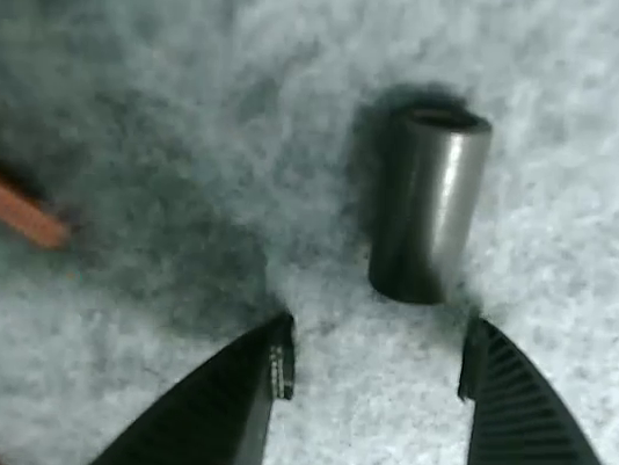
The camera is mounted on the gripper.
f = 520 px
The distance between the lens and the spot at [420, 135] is 9.5 centimetres.
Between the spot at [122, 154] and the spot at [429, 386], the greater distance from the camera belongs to the spot at [429, 386].
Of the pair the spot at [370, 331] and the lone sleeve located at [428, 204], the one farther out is the spot at [370, 331].
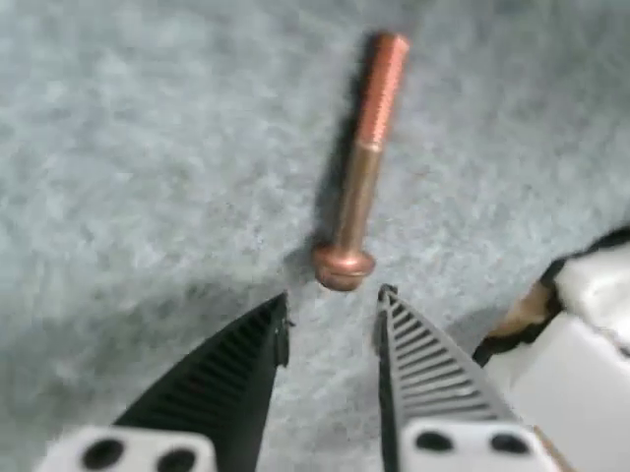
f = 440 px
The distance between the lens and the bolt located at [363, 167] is 12.4 centimetres.
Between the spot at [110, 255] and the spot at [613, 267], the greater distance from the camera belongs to the spot at [613, 267].
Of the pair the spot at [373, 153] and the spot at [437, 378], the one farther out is the spot at [373, 153].
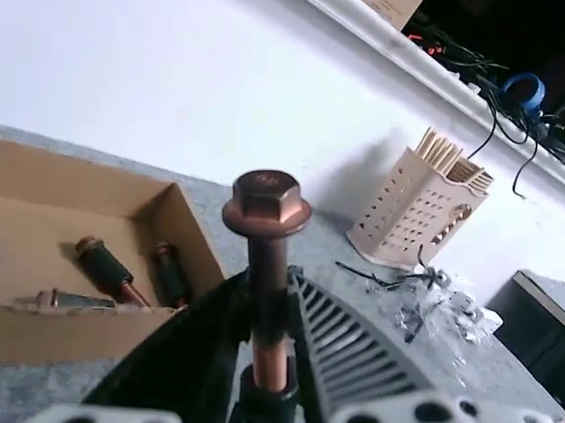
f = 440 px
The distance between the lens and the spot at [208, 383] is 8.6 centimetres.
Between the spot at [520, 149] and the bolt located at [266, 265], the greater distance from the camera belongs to the spot at [520, 149].
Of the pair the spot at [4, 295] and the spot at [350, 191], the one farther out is the spot at [350, 191].
